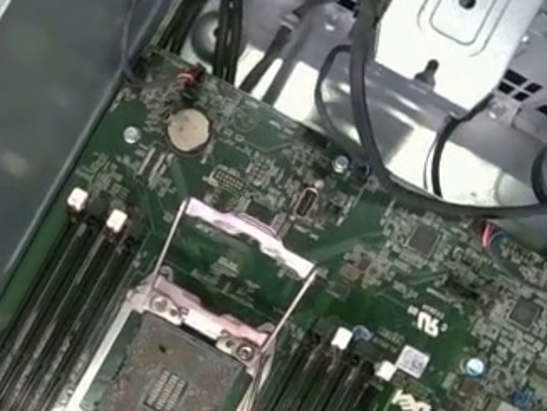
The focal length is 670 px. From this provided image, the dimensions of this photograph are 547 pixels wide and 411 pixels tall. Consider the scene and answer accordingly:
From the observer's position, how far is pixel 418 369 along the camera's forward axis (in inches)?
12.38

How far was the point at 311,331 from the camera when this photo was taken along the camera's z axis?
31.0 centimetres

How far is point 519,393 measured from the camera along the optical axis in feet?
1.031

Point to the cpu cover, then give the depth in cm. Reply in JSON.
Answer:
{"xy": [249, 237], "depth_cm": 31.8}

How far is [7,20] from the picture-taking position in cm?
18.1

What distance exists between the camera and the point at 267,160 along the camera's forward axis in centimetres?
32.3

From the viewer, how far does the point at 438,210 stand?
1.044 ft

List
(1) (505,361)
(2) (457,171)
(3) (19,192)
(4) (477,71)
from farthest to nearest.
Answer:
(2) (457,171), (1) (505,361), (3) (19,192), (4) (477,71)

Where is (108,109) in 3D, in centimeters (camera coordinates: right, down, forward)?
(-8.0, -4.6, 32.2)

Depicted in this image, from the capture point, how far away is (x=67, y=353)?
0.979 feet

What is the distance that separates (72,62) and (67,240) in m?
0.089

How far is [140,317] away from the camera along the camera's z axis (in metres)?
0.306

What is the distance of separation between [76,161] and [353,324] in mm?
153

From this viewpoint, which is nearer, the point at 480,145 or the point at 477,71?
the point at 477,71

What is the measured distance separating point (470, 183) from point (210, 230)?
13.2 centimetres

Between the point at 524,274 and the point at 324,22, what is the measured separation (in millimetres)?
157

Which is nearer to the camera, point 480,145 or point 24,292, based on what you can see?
point 24,292

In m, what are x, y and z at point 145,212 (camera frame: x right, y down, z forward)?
(-0.061, 0.003, 0.316)
